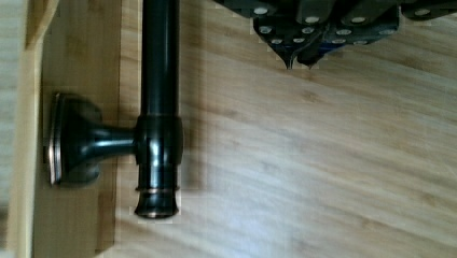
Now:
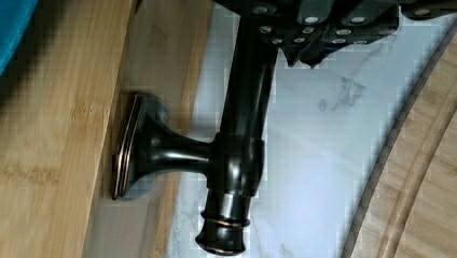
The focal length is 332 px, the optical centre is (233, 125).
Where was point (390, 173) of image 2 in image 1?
hidden
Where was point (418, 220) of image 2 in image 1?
hidden
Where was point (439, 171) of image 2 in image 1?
hidden
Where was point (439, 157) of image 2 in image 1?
hidden
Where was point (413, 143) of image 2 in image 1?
hidden
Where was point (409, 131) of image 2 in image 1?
hidden
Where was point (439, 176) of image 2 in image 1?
hidden
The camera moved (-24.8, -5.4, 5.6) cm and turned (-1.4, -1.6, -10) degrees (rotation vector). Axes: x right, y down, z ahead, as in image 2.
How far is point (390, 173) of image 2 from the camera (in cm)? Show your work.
Same point in image 1: hidden, so can't triangulate
Depth: about 22.4 cm
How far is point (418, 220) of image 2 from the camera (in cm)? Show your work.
Same point in image 1: hidden, so can't triangulate
Depth: about 21.7 cm
